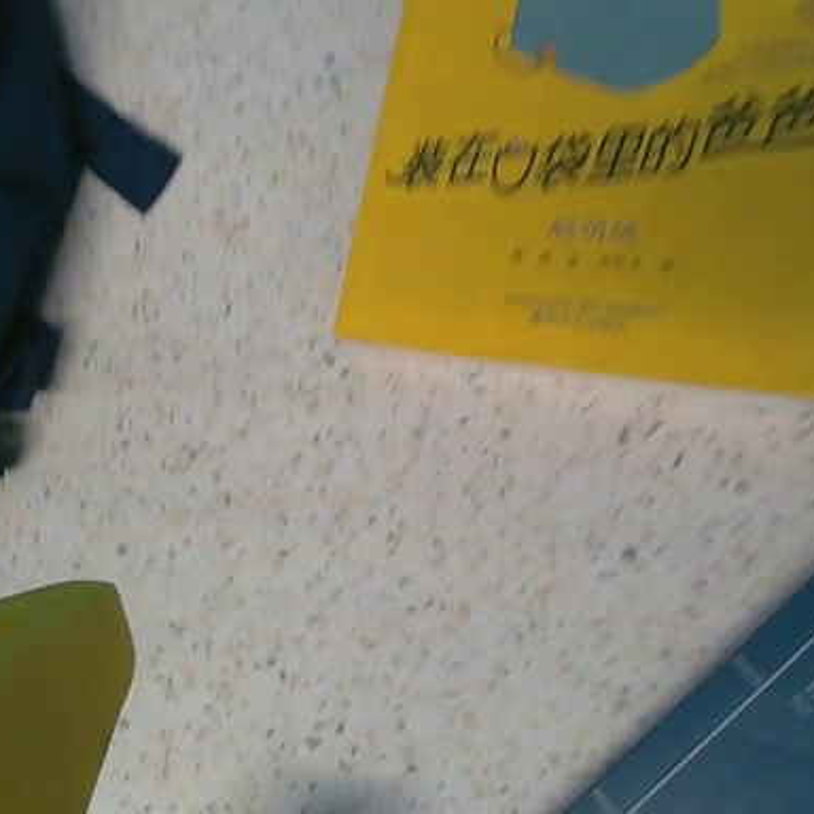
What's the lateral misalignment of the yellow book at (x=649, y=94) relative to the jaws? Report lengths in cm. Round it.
right by 3 cm
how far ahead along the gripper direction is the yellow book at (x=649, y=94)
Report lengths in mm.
164 mm
